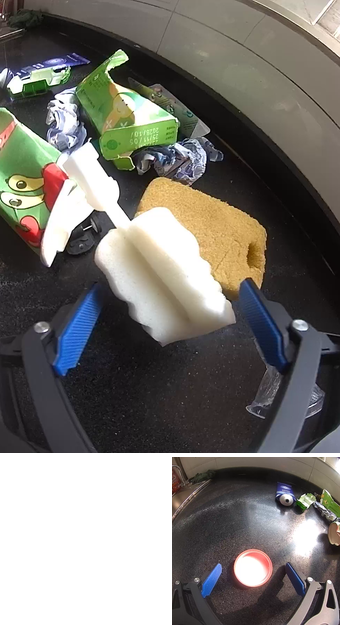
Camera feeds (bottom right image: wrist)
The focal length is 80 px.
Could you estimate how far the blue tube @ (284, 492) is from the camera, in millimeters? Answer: 180 millimeters or so.
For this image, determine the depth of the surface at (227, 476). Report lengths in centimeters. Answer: Its depth is about 27.1 centimeters.
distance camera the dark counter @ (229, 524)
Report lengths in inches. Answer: 5.7 inches.
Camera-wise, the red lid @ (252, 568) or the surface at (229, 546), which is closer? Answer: The red lid @ (252, 568) is the nearer one.
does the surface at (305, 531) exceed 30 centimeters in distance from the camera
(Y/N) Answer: N
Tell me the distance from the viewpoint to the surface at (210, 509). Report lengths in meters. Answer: About 0.166 meters from the camera.
